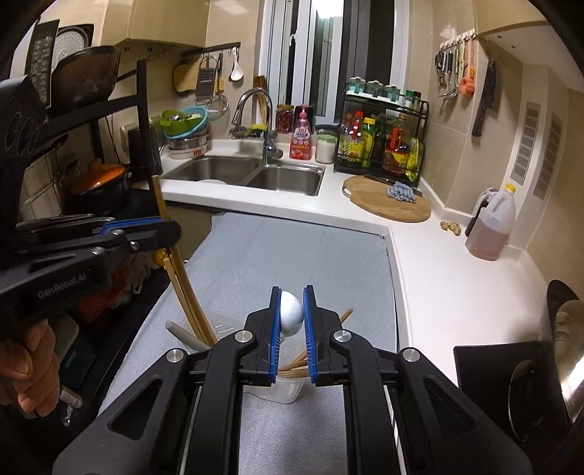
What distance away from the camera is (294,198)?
0.72 meters

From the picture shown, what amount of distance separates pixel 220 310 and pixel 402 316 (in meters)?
0.36

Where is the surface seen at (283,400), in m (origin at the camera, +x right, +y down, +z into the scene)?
(-0.014, 0.249, 0.280)

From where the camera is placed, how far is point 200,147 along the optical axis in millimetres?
1082

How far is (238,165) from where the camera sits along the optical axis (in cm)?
110.0

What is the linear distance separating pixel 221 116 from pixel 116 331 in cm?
116.3

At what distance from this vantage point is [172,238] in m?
0.14

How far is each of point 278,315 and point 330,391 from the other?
301mm

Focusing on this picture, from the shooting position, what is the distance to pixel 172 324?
0.19 metres

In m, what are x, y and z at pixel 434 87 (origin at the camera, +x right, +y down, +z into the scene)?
(0.645, -0.682, 0.683)

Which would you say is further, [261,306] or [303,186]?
[303,186]

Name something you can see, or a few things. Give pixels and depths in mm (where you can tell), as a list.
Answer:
- white spoon [290,313]: 113 mm
- clear holder [288,390]

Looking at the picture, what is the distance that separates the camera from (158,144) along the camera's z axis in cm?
96.4

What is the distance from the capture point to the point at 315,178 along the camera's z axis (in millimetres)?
993

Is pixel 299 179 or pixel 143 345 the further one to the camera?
pixel 299 179

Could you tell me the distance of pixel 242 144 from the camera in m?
1.16

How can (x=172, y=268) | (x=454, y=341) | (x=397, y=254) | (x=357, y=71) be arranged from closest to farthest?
(x=172, y=268)
(x=454, y=341)
(x=397, y=254)
(x=357, y=71)

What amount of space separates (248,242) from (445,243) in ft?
1.93
